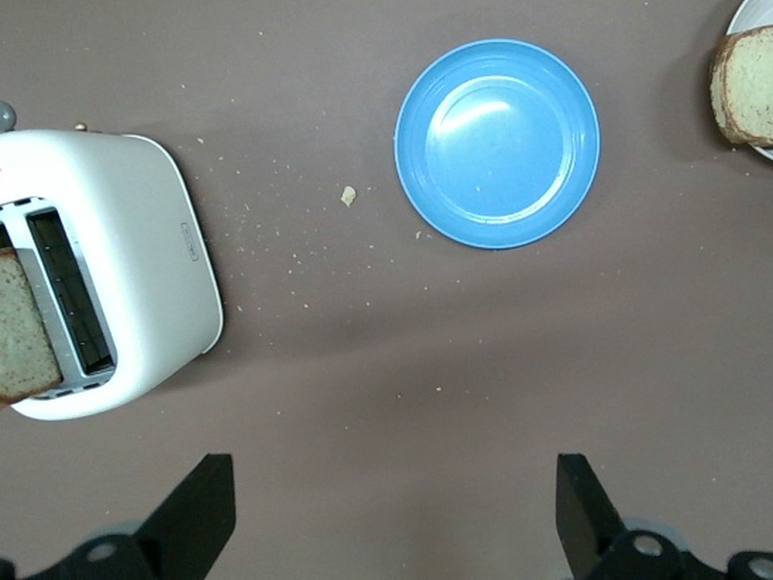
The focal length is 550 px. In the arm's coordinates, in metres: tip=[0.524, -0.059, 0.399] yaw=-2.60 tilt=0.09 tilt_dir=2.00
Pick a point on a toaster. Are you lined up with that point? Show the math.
Toaster: pixel (93, 209)
Spot straight below the gripper: (425, 247)
Gap right in the image ≈ -0.241 m
Gap up in the image ≈ 0.060 m
Image right, in the arm's axes = (cos(yaw), sin(yaw)) = (cos(-2.60), sin(-2.60)) = (-0.857, -0.516)
Image up, in the arm's axes = (-sin(yaw), cos(yaw)) = (0.516, -0.857)
Move = gap right × image right + gap up × image up = -0.241 × (-0.857, -0.516) + 0.060 × (0.516, -0.857) = (0.237, 0.073) m
Target = tip + move = (0.524, -0.059) + (0.237, 0.073) = (0.761, 0.014) m
Length of the move = √(0.237² + 0.073²) = 0.248 m
Lined up (within 0.02 m)? 0.248 ≥ 0.02, so no
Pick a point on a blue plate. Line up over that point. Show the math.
Blue plate: pixel (498, 129)
Spot straight below the gripper: (425, 247)
Gap right in the image ≈ 0.074 m
Gap up in the image ≈ 0.118 m
Image right, in the arm's axes = (cos(yaw), sin(yaw)) = (cos(-2.60), sin(-2.60)) = (-0.857, -0.516)
Image up, in the arm's axes = (-sin(yaw), cos(yaw)) = (0.516, -0.857)
Move = gap right × image right + gap up × image up = 0.074 × (-0.857, -0.516) + 0.118 × (0.516, -0.857) = (-0.003, -0.139) m
Target = tip + move = (0.524, -0.059) + (-0.003, -0.139) = (0.521, -0.198) m
Length of the move = √((-0.003)² + (-0.139)²) = 0.139 m
Already lined up (within 0.02 m)? 0.139 ≥ 0.02, so no
